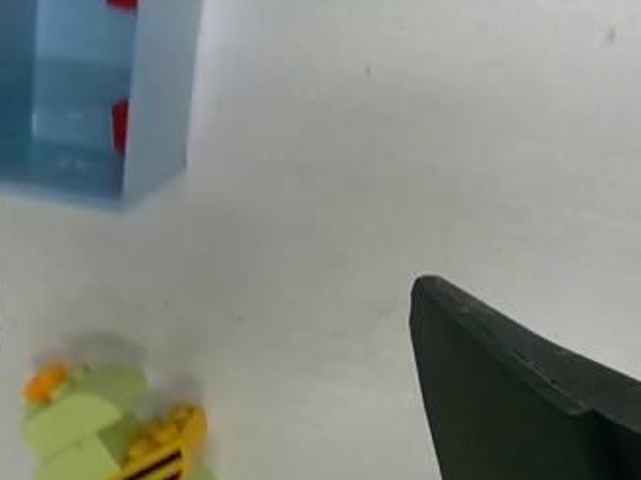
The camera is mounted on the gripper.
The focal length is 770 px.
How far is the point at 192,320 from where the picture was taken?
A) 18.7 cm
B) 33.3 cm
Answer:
B
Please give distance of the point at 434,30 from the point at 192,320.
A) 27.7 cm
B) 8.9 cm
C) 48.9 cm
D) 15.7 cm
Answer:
D
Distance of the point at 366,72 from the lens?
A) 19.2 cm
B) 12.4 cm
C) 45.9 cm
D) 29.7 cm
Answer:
D
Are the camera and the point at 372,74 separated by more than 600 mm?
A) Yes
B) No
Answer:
B
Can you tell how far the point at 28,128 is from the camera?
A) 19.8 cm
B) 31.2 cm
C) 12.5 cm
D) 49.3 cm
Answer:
B
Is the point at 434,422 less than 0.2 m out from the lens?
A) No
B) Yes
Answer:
B
